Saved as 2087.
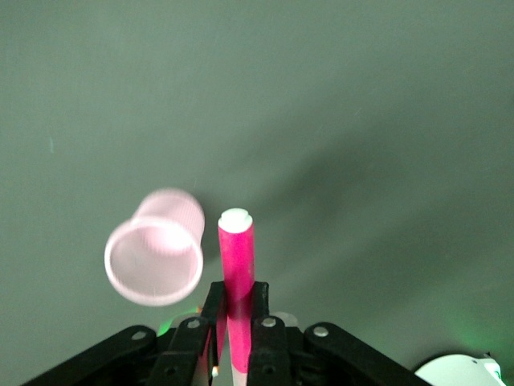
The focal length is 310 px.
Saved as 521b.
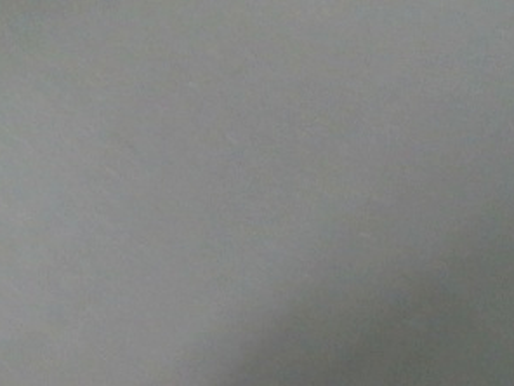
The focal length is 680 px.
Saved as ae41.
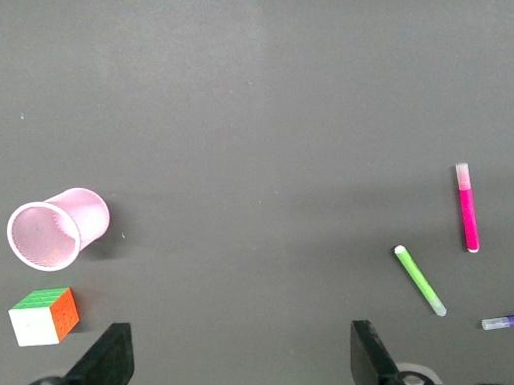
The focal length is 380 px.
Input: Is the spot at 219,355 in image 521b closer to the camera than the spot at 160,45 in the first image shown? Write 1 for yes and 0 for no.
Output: 0
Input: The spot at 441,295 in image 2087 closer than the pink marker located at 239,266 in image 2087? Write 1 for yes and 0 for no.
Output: 0
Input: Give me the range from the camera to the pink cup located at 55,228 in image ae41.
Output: 55.9 cm.
